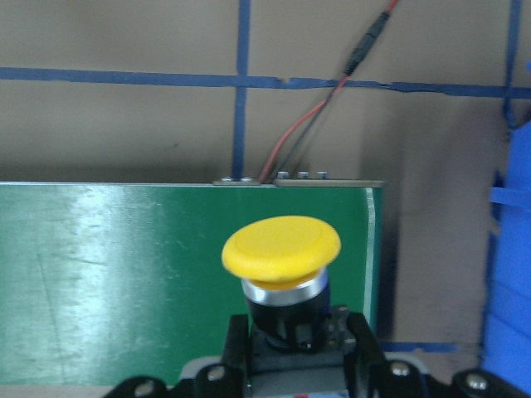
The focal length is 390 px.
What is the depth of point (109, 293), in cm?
28.0
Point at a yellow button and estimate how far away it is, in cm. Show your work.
Location: (277, 252)
Edge pixels: (222, 252), (338, 252)
Size in the image = 338 − 222 = 116 px
Physical size ≈ 4.3 cm
Distance from the camera = focal length × physical size / size in the image = 390 × 4.3 / 116 = 14.5 cm
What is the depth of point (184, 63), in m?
0.33
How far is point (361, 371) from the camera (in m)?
0.12
